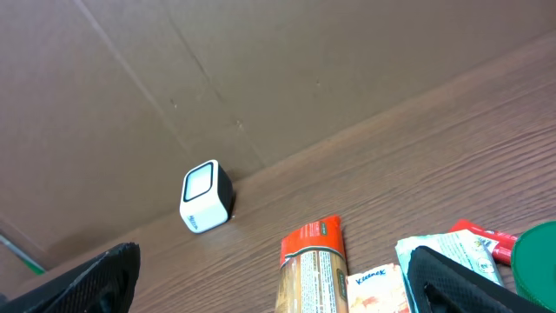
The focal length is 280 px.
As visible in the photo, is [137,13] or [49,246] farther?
[49,246]

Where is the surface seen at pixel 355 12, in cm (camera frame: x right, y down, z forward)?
(14.5, -25.8, 50.6)

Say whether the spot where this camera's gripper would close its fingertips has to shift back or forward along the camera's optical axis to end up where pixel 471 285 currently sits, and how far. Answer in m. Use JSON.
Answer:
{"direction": "back", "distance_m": 0.029}

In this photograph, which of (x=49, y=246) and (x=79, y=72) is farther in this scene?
(x=49, y=246)

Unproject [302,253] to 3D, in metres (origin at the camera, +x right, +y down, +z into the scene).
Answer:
(0.029, 0.104, 0.298)

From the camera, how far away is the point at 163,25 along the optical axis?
0.540 meters

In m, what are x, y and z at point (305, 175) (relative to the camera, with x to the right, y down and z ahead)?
(0.056, 0.037, 0.531)

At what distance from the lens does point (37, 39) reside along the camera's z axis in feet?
1.870

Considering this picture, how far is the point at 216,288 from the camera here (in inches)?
15.41

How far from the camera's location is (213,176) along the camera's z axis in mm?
553

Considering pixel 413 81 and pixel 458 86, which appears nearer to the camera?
pixel 458 86

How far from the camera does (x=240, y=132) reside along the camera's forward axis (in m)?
0.629

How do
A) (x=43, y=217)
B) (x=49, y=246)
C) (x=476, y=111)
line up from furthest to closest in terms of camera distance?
(x=49, y=246) > (x=43, y=217) > (x=476, y=111)

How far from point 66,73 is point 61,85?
0.113 feet

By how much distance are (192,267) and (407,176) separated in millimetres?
363

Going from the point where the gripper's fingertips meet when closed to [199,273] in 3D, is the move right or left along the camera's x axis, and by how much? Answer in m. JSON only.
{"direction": "left", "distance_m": 0.120}

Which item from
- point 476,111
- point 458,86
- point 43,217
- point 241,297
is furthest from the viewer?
point 43,217

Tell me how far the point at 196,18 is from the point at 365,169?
414 millimetres

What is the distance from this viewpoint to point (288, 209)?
463 millimetres

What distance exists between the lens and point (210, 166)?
0.581 m

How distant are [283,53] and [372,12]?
17.5cm

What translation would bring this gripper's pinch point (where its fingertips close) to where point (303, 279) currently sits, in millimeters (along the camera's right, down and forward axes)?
(27, 85, 178)

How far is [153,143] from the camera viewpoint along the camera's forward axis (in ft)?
2.160

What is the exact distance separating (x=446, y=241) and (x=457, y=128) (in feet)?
0.789

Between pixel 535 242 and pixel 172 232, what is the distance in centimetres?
61.1

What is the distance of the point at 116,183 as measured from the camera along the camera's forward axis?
0.722 metres

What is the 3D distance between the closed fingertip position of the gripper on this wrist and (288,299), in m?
0.201
